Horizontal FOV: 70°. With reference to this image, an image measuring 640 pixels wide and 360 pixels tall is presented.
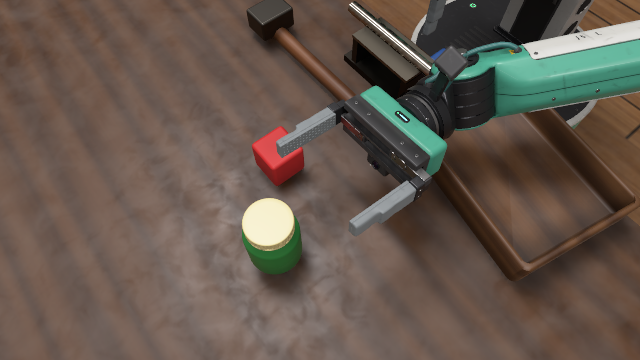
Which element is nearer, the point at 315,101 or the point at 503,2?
the point at 315,101

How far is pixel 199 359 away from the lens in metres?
0.508

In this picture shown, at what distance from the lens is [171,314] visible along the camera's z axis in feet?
1.743

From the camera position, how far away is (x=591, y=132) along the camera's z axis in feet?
5.167

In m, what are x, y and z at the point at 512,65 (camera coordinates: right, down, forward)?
(0.208, -0.123, 0.492)

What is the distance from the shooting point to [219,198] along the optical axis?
601 millimetres

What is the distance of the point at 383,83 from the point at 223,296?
1.227 feet

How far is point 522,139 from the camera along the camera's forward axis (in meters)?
0.631

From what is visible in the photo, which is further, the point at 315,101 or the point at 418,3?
the point at 418,3

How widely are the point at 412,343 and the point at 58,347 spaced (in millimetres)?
399

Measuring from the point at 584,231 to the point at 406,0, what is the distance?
62.48 inches

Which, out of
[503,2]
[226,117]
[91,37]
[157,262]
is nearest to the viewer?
[157,262]

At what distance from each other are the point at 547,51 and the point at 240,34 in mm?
461

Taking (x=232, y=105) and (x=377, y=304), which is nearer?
(x=377, y=304)

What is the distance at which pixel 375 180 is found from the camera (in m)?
0.612

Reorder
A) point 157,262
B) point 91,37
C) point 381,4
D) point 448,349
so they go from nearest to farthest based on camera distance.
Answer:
1. point 448,349
2. point 157,262
3. point 91,37
4. point 381,4

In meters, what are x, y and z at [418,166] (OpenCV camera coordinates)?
(0.096, -0.013, 0.447)

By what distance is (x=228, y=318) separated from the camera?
528mm

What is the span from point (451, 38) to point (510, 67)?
100.4 centimetres

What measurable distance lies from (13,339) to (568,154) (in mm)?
718

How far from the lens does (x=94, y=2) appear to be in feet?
2.556

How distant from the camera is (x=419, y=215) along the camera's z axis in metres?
0.587

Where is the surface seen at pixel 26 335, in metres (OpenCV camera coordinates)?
(-0.335, 0.178, 0.522)
